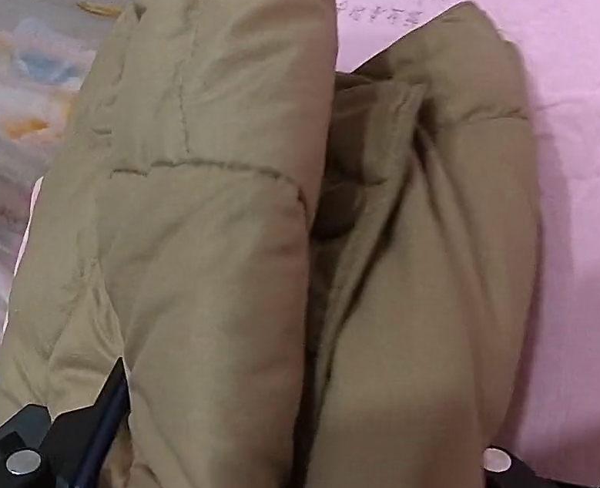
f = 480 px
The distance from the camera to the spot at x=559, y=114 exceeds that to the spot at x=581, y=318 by 3.0 cm.
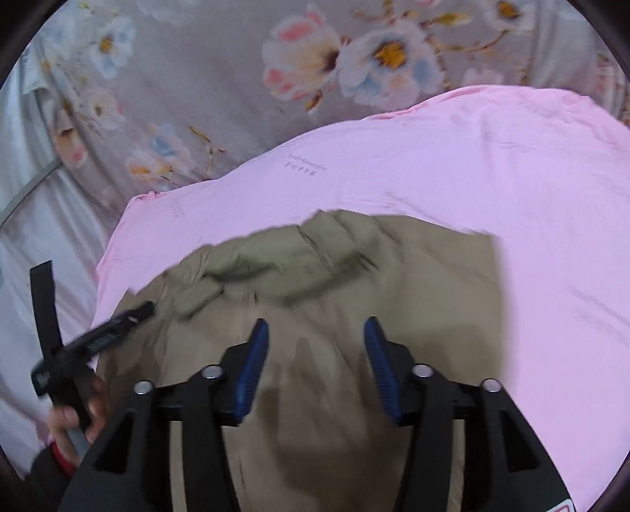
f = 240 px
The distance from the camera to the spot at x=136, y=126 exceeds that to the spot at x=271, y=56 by 9.5 cm.
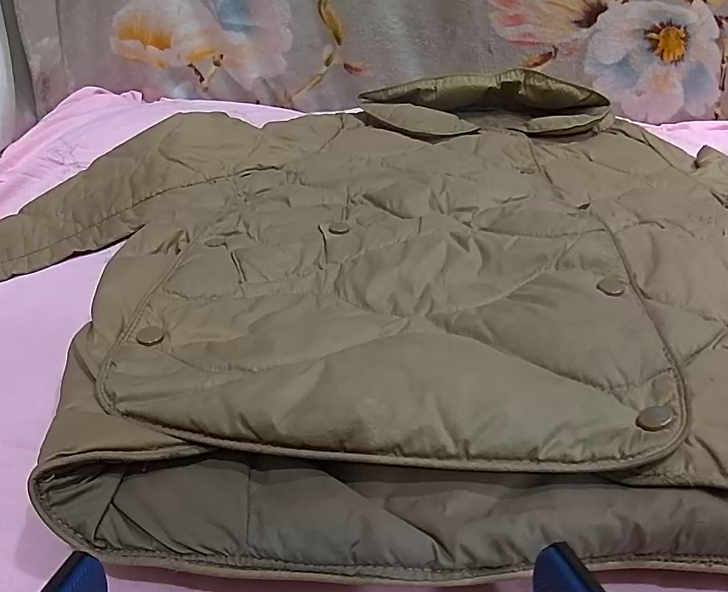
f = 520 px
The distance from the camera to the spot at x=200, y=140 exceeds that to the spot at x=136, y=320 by 23.0 cm.
